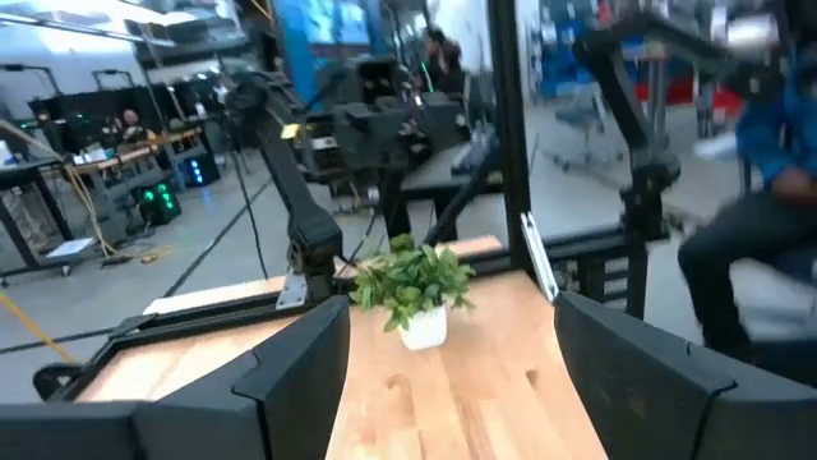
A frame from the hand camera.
Determine the axial distance between the fingertips and the plant located at x=415, y=276. 38.5 cm.
how much left or right till im lined up with the plant located at x=415, y=276 0.7 cm left.
